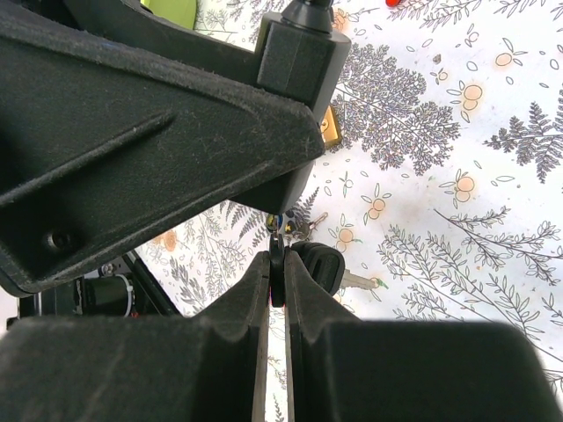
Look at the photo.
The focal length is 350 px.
> Need to know if the point at (81, 105) is further from the camera than the point at (228, 284). Write 1 for yes and 0 for no.
0
> Answer this for the image: the point at (393, 280) closer to the camera than the point at (299, 172)? Write 1 for yes and 0 for no.
0
> In this picture, how far from the camera is the point at (474, 374) in cm?
I'd estimate 3.0 centimeters.
> Tell me how far into the scene the point at (107, 13) sits, measured from the camera. Report lengths in cm.
That's 8.8 centimeters.
